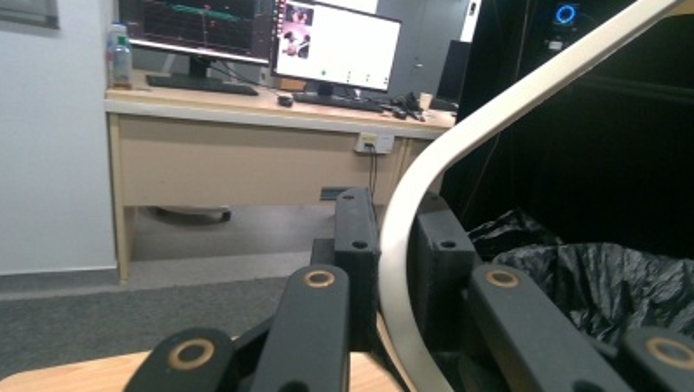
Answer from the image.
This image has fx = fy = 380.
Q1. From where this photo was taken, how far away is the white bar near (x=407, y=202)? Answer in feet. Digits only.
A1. 0.3

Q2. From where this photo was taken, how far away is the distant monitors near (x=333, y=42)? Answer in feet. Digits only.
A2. 5.9

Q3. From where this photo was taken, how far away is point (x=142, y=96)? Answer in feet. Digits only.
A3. 4.2

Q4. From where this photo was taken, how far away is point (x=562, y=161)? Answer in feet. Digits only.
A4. 4.7

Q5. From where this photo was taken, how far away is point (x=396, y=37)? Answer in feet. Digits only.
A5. 6.2

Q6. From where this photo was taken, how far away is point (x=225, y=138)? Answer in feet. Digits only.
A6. 4.7

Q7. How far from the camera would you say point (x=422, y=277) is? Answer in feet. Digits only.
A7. 0.3

